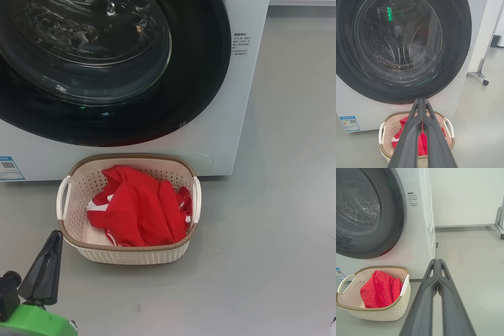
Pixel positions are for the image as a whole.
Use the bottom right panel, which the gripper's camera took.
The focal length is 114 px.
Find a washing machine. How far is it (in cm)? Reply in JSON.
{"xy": [421, 226], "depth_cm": 47.3}
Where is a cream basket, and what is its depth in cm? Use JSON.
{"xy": [376, 312], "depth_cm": 45.3}
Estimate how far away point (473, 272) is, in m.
0.72
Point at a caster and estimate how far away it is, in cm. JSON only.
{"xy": [502, 236], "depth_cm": 98.1}
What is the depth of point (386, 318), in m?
0.50
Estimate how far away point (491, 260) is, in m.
0.80
